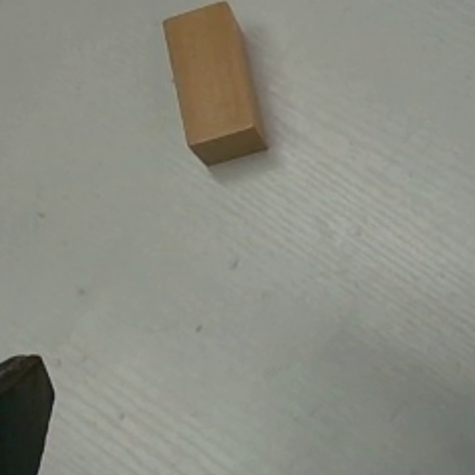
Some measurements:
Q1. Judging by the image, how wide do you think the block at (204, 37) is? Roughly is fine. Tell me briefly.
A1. About 26 millimetres, judging by the image.

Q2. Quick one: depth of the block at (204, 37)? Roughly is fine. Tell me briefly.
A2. Depth: 279 millimetres.

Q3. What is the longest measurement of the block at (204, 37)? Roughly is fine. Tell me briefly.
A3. Best guess, 55 millimetres.

